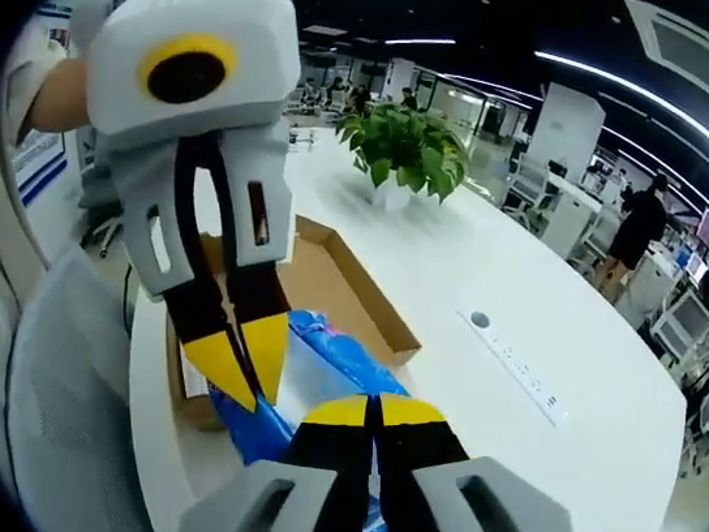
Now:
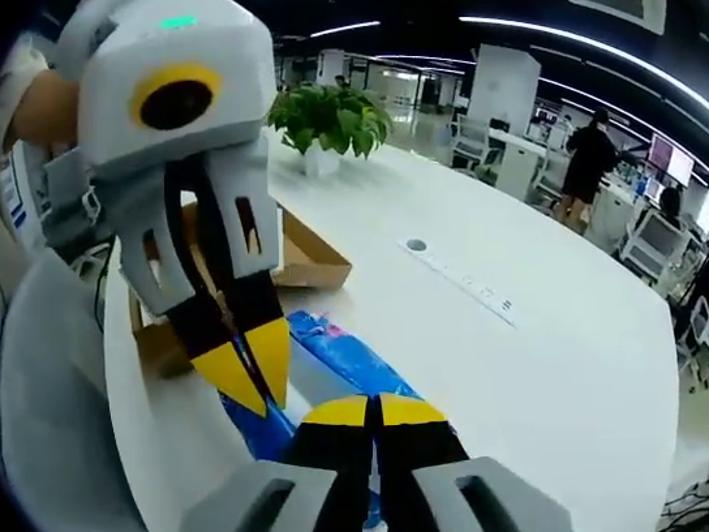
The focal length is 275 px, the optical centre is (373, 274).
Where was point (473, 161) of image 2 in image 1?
[527, 202]
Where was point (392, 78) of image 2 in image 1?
[457, 99]
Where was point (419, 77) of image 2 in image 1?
[483, 103]
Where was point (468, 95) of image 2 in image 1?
[531, 132]
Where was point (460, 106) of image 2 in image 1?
[521, 141]
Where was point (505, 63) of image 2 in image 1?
[572, 105]
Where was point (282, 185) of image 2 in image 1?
[346, 214]
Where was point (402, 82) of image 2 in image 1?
[465, 105]
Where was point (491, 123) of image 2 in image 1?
[550, 165]
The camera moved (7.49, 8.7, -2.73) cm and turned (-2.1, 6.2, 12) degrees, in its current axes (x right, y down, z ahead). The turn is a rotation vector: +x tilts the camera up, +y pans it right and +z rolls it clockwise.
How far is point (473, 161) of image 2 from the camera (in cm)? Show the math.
In image 1: (527, 202)
Lens distortion: too large to triangulate
Estimated depth ≈ 303.8 cm
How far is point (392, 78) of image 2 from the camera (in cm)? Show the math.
In image 1: (457, 99)
Lens distortion: too large to triangulate
Estimated depth ≈ 512.5 cm
